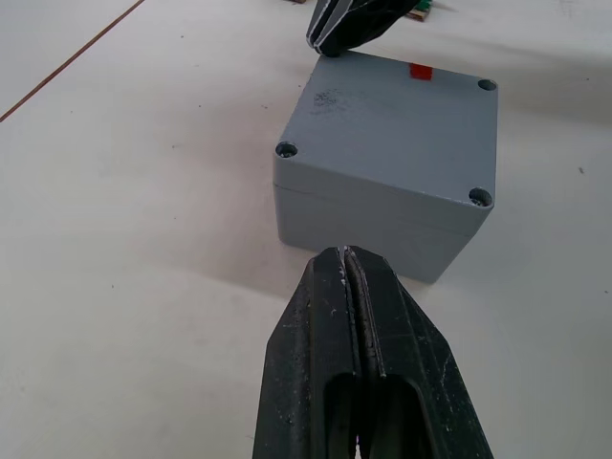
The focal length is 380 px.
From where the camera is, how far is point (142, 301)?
15.5 centimetres

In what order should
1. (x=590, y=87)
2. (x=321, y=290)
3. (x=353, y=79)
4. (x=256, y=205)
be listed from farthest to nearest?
(x=590, y=87) > (x=256, y=205) > (x=353, y=79) > (x=321, y=290)

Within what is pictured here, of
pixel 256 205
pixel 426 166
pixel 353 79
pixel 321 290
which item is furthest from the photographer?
pixel 256 205

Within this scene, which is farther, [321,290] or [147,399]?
[147,399]

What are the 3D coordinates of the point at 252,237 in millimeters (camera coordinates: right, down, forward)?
(-25, 3, 173)

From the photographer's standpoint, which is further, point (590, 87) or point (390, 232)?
point (590, 87)

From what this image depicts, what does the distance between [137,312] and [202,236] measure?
4.2cm

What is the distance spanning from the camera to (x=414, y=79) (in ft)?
0.509

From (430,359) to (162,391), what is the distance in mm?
113

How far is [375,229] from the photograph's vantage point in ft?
0.470

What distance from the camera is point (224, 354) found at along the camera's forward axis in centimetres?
14.5

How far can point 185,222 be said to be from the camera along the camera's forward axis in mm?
176

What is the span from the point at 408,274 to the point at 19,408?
0.521 feet

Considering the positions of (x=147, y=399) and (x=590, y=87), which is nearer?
(x=147, y=399)

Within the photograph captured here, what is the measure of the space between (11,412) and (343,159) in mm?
150

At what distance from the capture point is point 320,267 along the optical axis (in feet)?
0.263

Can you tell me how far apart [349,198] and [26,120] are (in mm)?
198

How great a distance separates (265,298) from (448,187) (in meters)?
0.084

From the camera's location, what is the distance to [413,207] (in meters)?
0.127

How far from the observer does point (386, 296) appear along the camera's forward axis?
2.77 inches

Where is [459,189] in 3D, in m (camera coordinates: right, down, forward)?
(0.050, -0.013, 0.123)

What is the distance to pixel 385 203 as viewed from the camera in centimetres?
13.0

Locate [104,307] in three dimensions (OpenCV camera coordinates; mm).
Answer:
(-83, 32, 154)
